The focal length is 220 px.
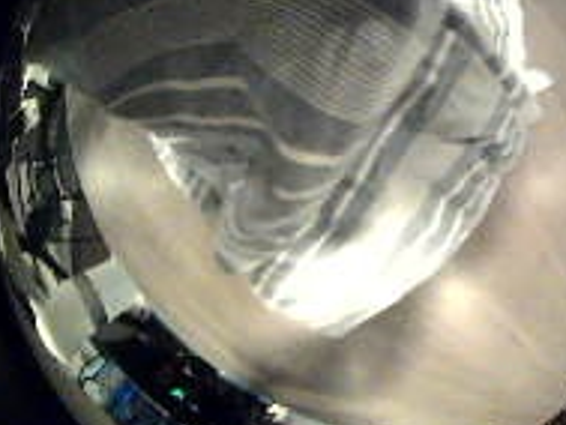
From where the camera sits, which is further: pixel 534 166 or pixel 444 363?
pixel 444 363

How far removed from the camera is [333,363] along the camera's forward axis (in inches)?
10.26

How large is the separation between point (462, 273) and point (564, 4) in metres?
0.40

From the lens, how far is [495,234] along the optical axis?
0.525 feet

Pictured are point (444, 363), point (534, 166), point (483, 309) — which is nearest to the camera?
point (534, 166)

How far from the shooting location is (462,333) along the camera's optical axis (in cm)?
19.9

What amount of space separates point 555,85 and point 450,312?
0.979 ft

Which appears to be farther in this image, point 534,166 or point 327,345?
point 327,345

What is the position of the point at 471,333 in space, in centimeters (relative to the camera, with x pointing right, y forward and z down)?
(20.0, 19.5, 16.5)

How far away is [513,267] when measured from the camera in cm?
16.0

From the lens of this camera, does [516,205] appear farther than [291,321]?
No

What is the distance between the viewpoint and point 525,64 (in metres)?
0.10

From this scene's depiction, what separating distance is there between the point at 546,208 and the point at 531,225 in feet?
0.10

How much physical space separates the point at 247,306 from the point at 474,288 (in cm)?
25.4

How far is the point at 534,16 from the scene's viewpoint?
0.242ft

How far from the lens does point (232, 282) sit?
0.27 meters

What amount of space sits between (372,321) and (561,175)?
278 mm

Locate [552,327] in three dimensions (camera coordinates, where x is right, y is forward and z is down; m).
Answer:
(0.342, 0.154, 0.210)

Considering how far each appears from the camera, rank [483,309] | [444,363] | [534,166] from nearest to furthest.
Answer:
[534,166] → [483,309] → [444,363]

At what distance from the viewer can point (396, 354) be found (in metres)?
0.23

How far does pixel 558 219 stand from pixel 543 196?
0.147ft

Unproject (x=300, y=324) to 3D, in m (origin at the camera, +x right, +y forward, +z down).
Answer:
(0.011, 0.256, 0.126)

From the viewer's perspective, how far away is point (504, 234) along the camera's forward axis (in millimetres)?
156
